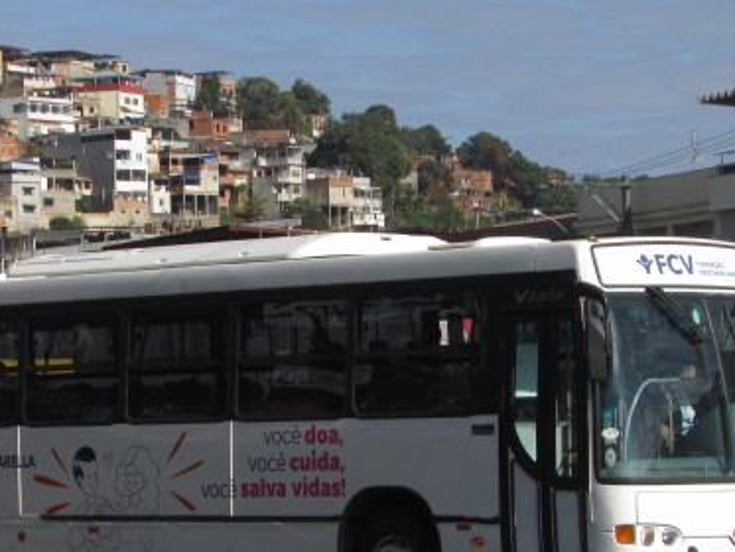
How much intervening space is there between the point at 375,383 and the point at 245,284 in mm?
1634

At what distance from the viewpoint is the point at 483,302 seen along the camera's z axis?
1491 cm

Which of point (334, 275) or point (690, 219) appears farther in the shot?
point (690, 219)

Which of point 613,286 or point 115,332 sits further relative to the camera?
point 115,332

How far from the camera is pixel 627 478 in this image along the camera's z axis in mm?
13950

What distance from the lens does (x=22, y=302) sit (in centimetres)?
1781

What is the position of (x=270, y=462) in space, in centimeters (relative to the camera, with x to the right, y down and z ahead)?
(-81, 156, 1595)

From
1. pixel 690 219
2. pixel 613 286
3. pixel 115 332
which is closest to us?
pixel 613 286

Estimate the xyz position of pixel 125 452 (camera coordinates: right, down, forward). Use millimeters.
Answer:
(-2167, 1577, 16924)

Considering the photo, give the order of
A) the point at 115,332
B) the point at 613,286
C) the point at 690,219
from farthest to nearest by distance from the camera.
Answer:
the point at 690,219, the point at 115,332, the point at 613,286

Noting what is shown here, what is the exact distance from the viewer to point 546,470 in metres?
14.3

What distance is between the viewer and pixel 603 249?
14544mm

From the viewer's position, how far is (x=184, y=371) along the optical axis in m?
16.6

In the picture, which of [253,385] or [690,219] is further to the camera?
[690,219]

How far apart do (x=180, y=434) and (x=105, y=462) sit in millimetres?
941

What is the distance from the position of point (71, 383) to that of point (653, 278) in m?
5.72

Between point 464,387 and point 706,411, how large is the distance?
1.85 metres

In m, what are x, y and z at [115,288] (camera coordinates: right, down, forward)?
(-2.29, 0.11, 17.21)

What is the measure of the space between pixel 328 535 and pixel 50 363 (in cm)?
363

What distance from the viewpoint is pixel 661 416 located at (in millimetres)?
14303

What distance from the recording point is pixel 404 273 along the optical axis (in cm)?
1535

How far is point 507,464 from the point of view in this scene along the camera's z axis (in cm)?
1452

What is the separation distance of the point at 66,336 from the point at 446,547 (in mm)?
4679
